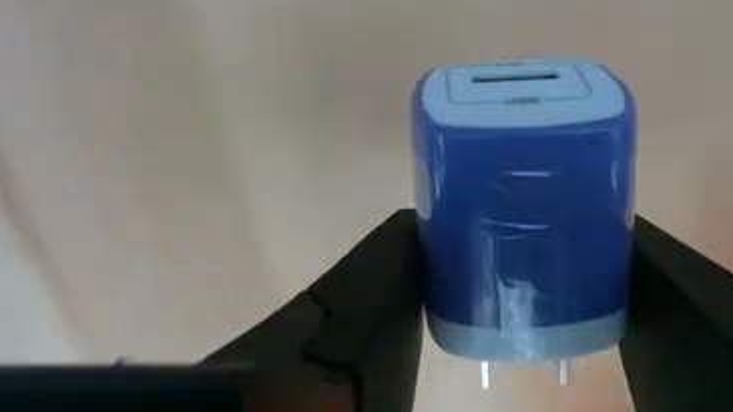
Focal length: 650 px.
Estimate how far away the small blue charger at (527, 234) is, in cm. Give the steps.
True span ≈ 4.0 cm
Endpoints: (523, 61), (530, 360)
Span in pixels = √((530 − 523)² + (360 − 61)²) = 299 px
Distance = focal length × true span ÷ span in pixels = 650 × 4.0 ÷ 299 = 8.7 cm
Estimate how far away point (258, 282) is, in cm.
14.2
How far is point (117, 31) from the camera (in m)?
0.122
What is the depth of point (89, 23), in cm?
12.1
